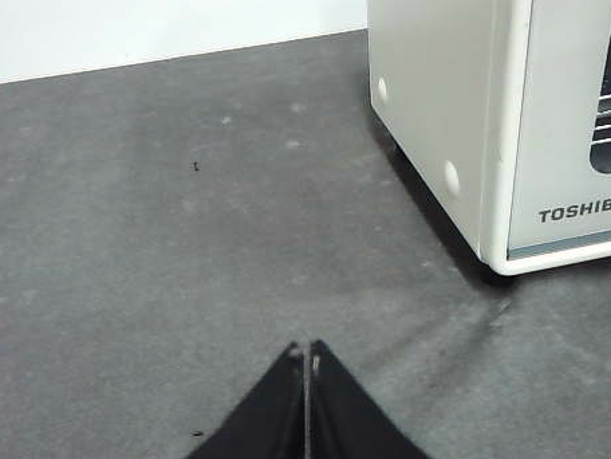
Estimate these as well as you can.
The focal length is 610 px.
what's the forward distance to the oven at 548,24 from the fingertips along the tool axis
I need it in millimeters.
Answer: About 125 millimeters
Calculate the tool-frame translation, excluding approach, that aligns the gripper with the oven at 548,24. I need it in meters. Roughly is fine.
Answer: Right by 0.09 meters, up by 0.06 meters
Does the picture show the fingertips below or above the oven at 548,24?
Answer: Below
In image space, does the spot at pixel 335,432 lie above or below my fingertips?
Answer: Below
